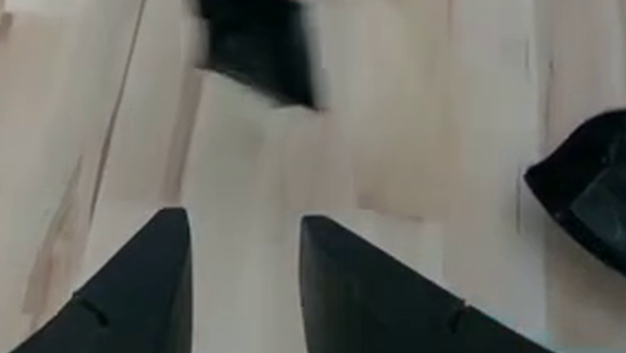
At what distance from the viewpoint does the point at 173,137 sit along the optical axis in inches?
14.87

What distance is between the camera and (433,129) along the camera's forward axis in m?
0.39

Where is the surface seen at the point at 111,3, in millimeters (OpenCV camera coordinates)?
(-121, -104, 410)

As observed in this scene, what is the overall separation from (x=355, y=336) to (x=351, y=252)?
1.3 cm

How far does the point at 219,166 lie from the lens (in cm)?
37.3

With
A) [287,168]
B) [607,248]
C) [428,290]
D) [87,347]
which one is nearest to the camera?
[87,347]

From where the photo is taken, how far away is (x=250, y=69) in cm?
27.8

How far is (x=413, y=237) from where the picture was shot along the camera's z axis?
0.36 meters

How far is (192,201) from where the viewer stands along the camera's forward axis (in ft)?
1.19

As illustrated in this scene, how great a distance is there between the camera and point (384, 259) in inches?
3.65

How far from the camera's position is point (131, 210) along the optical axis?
0.36 m

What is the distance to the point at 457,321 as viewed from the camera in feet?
0.25

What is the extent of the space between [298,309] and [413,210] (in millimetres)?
76

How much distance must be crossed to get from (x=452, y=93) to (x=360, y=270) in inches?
12.62

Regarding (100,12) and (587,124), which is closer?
(587,124)

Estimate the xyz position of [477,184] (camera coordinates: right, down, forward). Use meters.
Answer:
(0.079, 0.003, 0.376)

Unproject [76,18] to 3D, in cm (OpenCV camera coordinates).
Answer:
(-14.1, -9.4, 40.5)

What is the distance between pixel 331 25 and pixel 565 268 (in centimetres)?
17.3

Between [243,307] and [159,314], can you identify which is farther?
[243,307]

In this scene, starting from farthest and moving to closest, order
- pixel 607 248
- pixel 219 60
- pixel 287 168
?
pixel 287 168 → pixel 607 248 → pixel 219 60

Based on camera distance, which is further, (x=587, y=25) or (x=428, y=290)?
(x=587, y=25)

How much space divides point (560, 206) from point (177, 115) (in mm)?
192

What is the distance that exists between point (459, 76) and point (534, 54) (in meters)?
0.04
